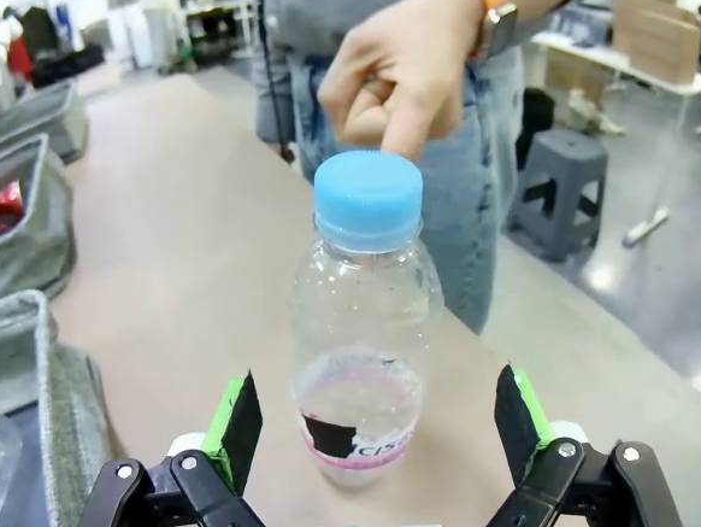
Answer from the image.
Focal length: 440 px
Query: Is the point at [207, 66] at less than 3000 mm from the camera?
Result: no
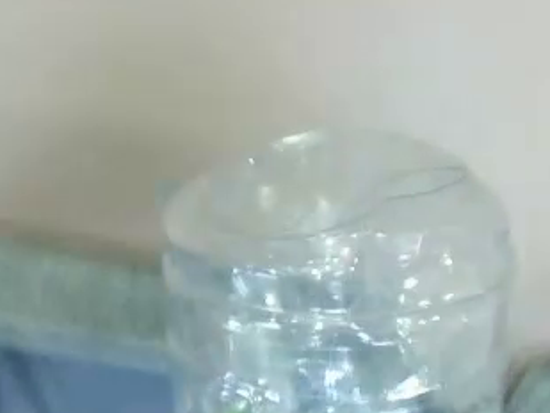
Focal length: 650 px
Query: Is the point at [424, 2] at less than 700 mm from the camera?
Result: yes
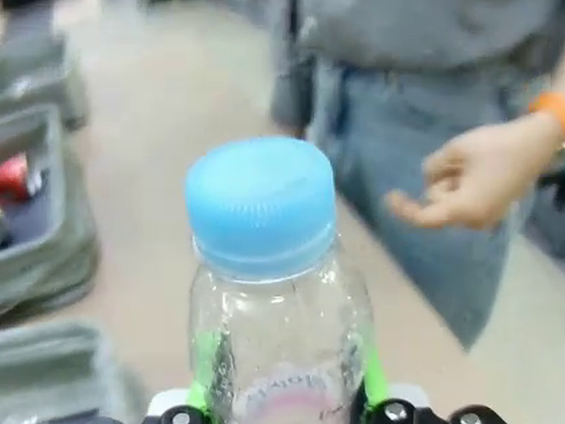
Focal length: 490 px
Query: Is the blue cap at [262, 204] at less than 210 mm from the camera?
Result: yes
